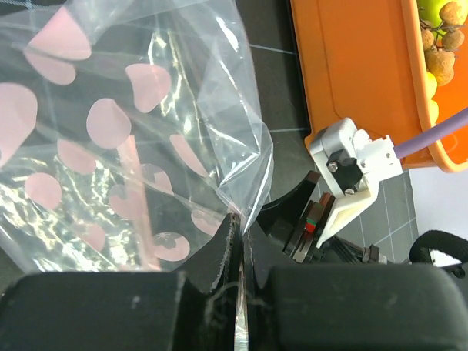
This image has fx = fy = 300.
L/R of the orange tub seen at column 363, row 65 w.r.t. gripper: right
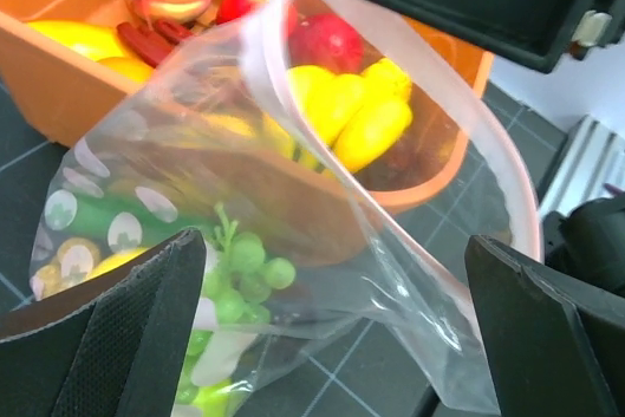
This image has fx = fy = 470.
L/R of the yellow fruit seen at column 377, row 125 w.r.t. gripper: right
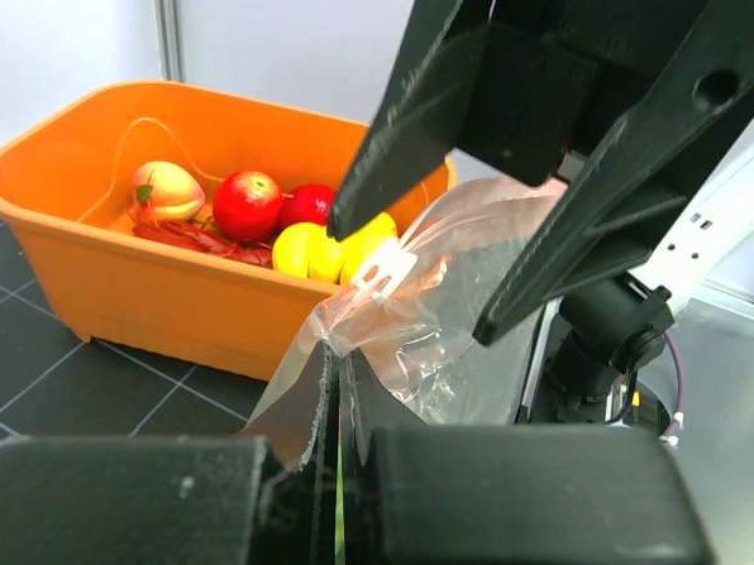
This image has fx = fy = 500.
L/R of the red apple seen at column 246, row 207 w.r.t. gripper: left
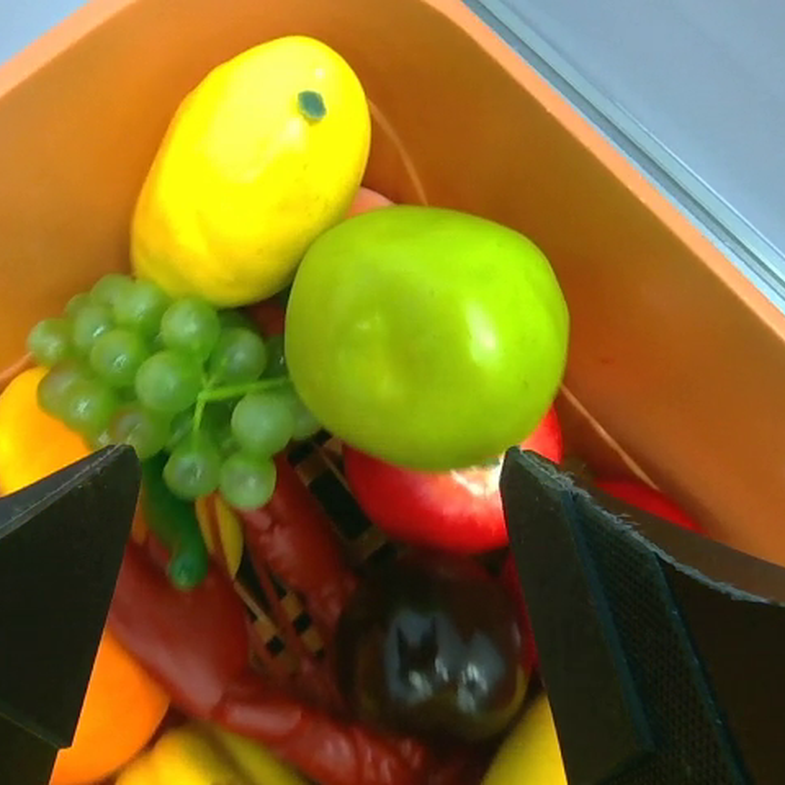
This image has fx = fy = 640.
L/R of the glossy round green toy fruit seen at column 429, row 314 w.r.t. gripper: right
